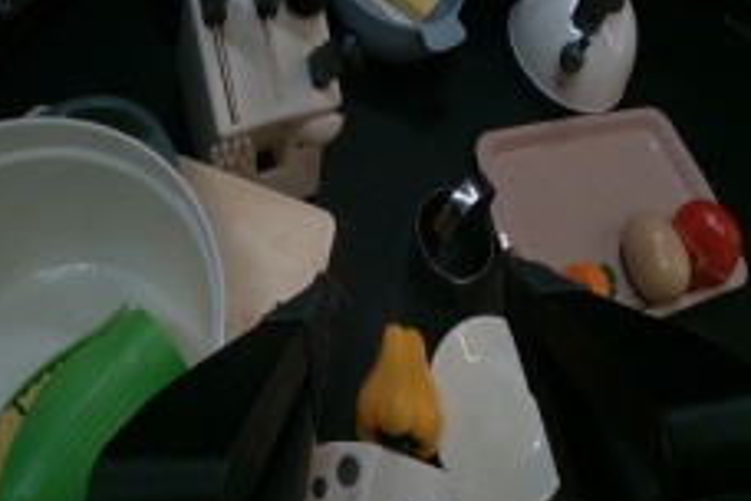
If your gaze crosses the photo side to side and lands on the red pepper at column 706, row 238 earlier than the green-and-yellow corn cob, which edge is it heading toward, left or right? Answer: left
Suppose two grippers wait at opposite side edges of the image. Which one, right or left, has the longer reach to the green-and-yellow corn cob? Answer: right
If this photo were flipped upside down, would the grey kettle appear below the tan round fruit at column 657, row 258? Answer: yes
